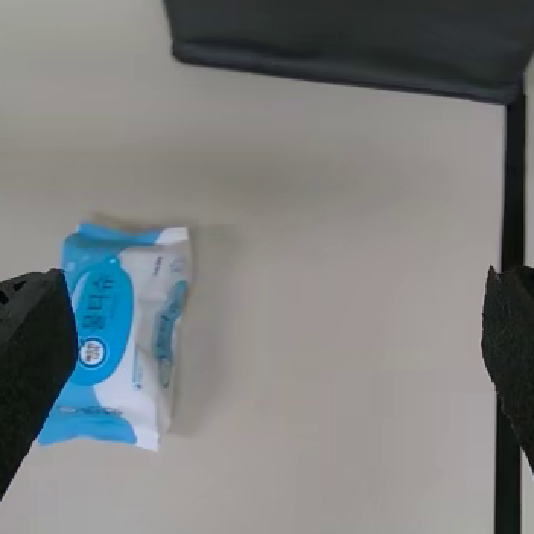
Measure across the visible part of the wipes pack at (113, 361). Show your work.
Real span ≈ 14.2 cm
Edges: (103, 439), (130, 233)
Span in pixels = sqrt((130 - 103)^2 + (439 - 233)^2) = 208 px
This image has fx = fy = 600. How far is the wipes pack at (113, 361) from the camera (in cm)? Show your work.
Distance = focal length * real span / span in pixels = 600 * 14.2 / 208 = 41.0 cm
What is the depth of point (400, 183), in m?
0.477
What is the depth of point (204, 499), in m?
0.390
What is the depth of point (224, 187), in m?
0.473
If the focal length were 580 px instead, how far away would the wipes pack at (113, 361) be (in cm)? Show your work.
Distance = focal length * real span / span in pixels = 580 * 14.2 / 208 = 39.6 cm
